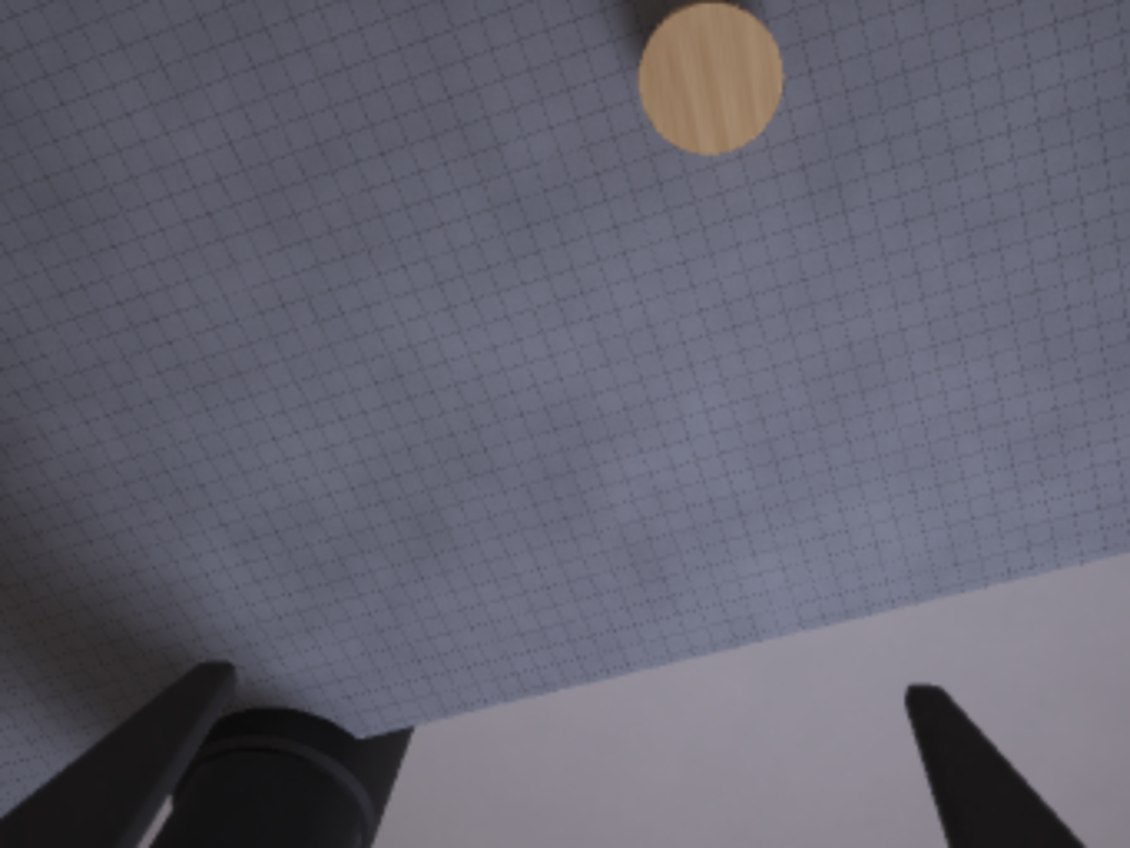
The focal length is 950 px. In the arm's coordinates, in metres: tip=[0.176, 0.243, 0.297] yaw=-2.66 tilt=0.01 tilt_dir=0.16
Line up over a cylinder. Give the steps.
Cylinder: pixel (710, 77)
Spot straight below the gripper: (643, 220)
Offset right in the picture ≈ 0.019 m
Offset up in the picture ≈ 0.050 m
Picture right, in the arm's axes = (cos(yaw), sin(yaw)) = (cos(-2.66), sin(-2.66)) = (-0.886, -0.463)
Picture up, in the arm's axes = (-sin(yaw), cos(yaw)) = (0.463, -0.886)
Move = offset right * picture right + offset up * picture up = 0.019 * (-0.886, -0.463) + 0.050 * (0.463, -0.886) = (0.006, -0.053) m
Goal = tip + move = (0.176, 0.243) + (0.006, -0.053) = (0.182, 0.190) m
Length of the move = sqrt(0.006^2 + (-0.053)^2) = 0.053 m
Lined up before moving (within 0.02 m)? 0.053 >= 0.02, so no
